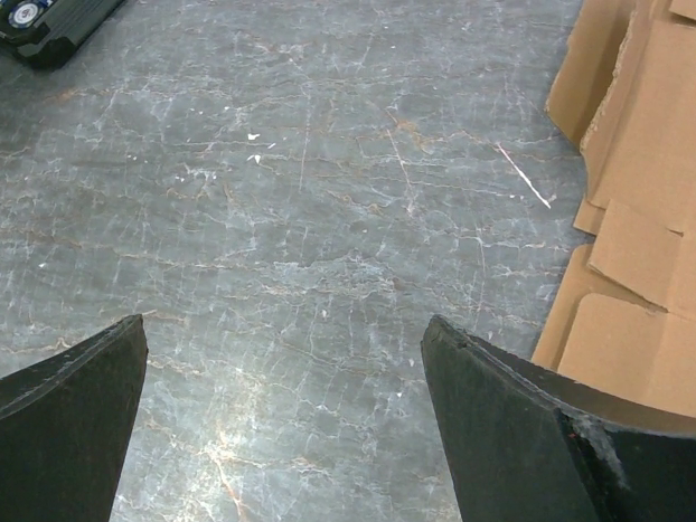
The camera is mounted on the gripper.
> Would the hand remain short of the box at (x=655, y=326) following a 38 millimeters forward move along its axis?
Yes.
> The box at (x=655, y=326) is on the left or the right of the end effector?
Right.
